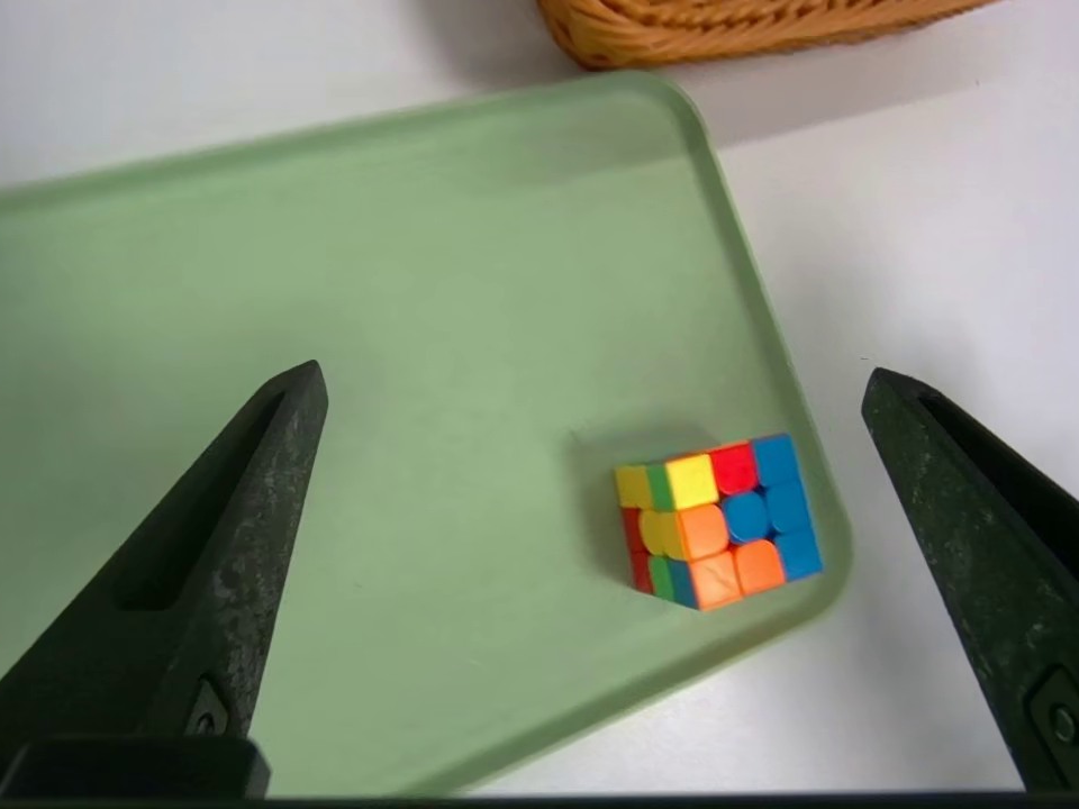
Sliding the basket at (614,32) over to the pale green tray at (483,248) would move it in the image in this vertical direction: down.
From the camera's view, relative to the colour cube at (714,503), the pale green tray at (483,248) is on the left.
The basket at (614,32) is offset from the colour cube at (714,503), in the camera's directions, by 3.9 centimetres to the left, 17.0 centimetres up and 1.4 centimetres back.
